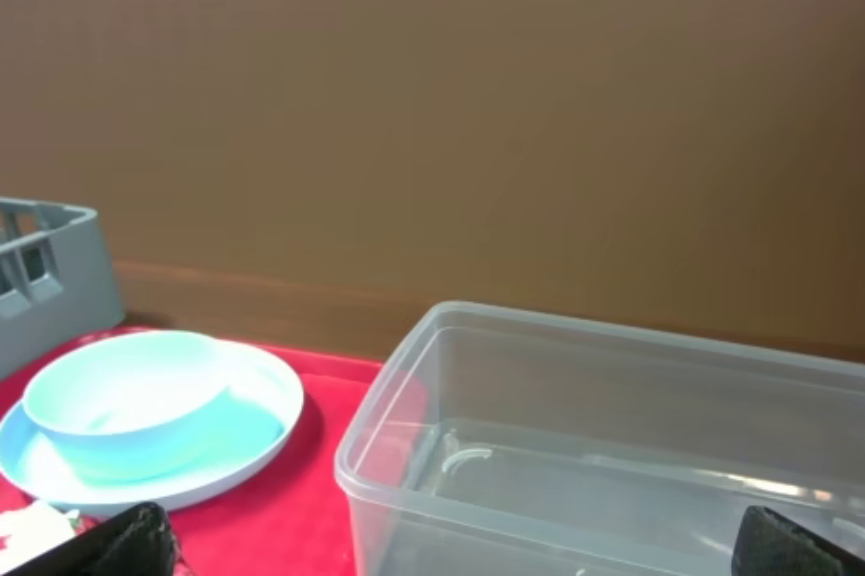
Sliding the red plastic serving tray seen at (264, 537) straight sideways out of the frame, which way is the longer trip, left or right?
right
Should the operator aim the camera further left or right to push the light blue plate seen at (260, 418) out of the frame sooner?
right
